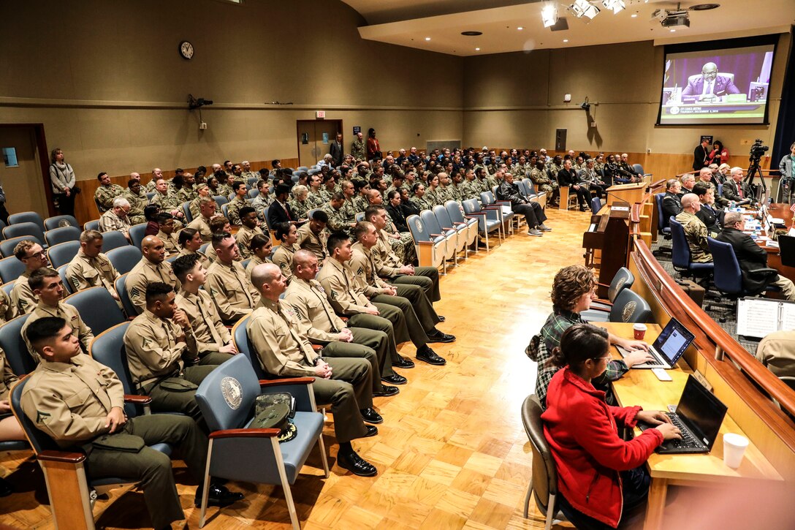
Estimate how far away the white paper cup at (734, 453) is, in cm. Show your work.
Edge pixels: (735, 433), (735, 469)
Real size ≈ 13.6 cm
Size in pixels = 469 - 433 = 36 px
Focal length ≈ 510 px
Distance = focal length × real size / size in pixels = 510 × 13.6 / 36 = 192.7 cm
